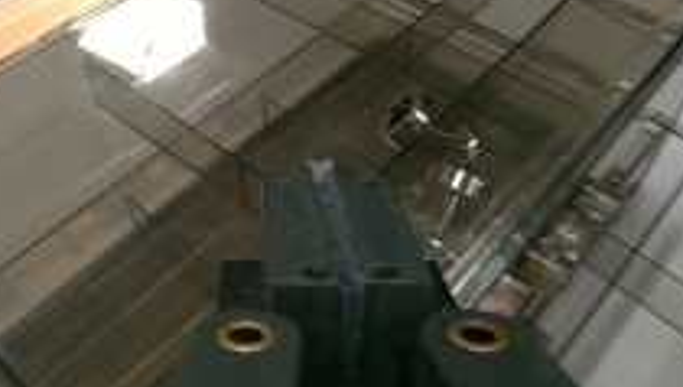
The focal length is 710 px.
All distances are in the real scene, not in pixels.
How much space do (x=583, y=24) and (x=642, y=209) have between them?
0.268 ft

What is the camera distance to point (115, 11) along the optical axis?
204mm

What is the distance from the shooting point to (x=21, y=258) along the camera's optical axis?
20.9cm

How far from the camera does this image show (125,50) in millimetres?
212

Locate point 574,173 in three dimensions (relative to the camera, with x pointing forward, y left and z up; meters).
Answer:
(0.160, -0.049, 0.004)

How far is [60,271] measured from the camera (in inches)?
8.82

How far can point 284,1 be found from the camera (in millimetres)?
249

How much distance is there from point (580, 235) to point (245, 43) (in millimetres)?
134

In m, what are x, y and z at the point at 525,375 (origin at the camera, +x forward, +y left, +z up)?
(0.068, -0.016, -0.017)

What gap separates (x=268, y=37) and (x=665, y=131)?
16.0cm

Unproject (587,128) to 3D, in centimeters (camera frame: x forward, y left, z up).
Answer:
(17.0, -5.5, 1.5)

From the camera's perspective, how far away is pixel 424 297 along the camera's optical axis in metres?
0.08

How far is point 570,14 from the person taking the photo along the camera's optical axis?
0.25 metres

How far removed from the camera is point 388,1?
11.99 inches

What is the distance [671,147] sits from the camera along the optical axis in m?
0.31

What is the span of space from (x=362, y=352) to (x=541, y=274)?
0.09 metres
